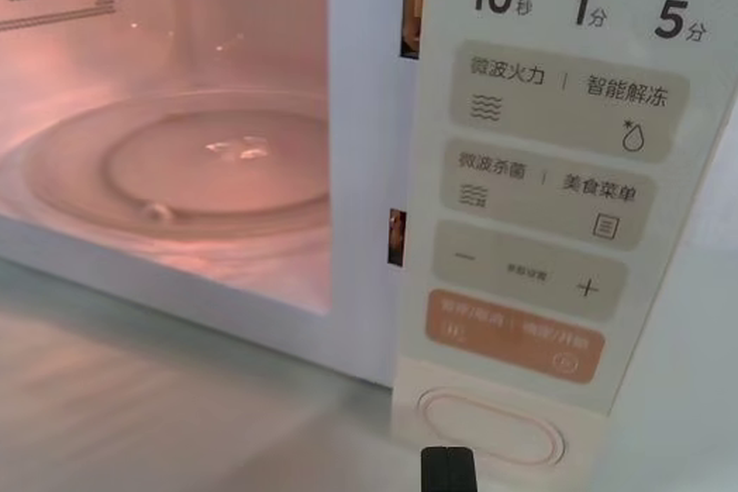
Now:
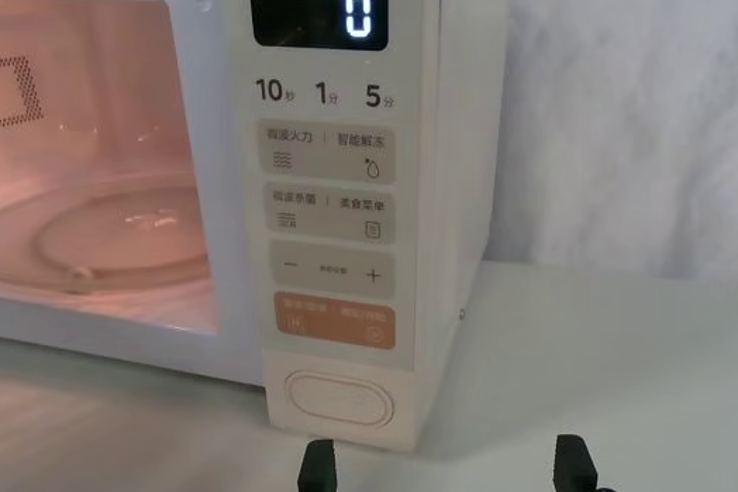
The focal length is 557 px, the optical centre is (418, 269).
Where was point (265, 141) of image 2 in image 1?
[465, 76]
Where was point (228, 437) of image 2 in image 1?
[333, 444]
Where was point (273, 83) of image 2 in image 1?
out of view
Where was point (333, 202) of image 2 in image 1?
[552, 179]
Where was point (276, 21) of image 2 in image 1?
out of view
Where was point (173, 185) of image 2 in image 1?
[258, 107]
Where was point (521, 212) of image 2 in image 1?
hidden
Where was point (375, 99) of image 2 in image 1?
[673, 25]
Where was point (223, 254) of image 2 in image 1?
[366, 230]
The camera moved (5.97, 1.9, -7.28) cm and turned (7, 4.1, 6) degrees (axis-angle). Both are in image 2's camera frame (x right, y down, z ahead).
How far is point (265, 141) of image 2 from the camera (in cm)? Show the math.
In image 1: (465, 76)
Lens distortion: small
Corrected for the turn = (465, 76) rotated by (-7, -4.1, -6) degrees = (408, 148)
Disparity in x = 408 - 265 = 143 px
Pixels from centre = 408 - 418 = -10 px
Depth = (focal length · move right - pixels from centre · move ahead) / disparity = (557 · 5.97 - (-10) · (-7.28)) / 143 = (3325.29 - 72.8) / 143 = 3252.49 / 143 = 22.7 cm
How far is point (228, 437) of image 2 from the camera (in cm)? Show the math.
In image 1: (333, 444)
Lens distortion: small
Corrected for the turn = (333, 444) rotated by (-7, -4.1, -6) degrees = (310, 536)
Disparity in y = 536 - 437 = 99 px
Pixels from centre = 536 - 269 = 267 px
Depth = (focal length · move down - pixels from centre · move ahead) / disparity = (557 · 1.9 - 267 · (-7.28)) / 99 = (1058.3 - (-1943.76)) / 99 = 3002.06 / 99 = 30.3 cm
